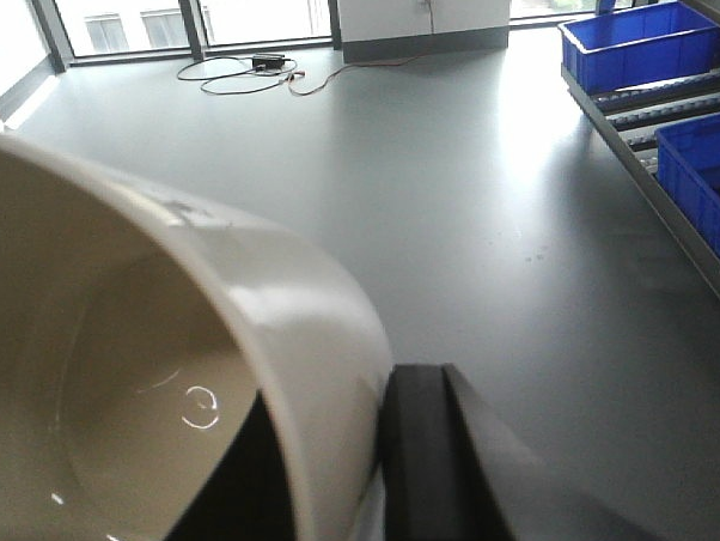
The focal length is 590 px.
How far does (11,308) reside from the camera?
15.3 cm

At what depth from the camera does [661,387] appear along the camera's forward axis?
1.39 metres

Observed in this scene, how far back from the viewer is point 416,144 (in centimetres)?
258.5

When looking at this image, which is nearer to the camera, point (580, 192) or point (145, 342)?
point (145, 342)

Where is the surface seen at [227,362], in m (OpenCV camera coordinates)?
(-0.037, 0.025, 0.166)

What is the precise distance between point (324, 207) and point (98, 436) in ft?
6.78

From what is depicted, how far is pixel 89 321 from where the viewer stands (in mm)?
165

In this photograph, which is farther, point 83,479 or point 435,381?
point 83,479

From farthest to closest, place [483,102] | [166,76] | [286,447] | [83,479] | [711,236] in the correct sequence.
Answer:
1. [166,76]
2. [483,102]
3. [711,236]
4. [83,479]
5. [286,447]

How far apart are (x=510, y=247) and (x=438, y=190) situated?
44.5 cm

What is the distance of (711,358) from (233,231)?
159.7 centimetres

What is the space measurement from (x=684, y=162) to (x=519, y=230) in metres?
0.57

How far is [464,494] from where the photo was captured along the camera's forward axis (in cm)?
8.6

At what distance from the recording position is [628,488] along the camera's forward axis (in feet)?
3.95

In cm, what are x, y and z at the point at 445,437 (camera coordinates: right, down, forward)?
(1.4, 2.7, 9.7)

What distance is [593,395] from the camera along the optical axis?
4.557 feet

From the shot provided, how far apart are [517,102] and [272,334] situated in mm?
2993

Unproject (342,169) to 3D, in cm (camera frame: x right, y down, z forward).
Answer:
(-7.3, -42.0, 244.6)

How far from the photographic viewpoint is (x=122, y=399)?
168 mm

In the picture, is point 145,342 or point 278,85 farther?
point 278,85

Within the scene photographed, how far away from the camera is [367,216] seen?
2.12 meters

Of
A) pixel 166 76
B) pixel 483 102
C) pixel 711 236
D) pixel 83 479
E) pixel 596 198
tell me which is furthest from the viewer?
pixel 166 76

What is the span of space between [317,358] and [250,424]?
1.4cm
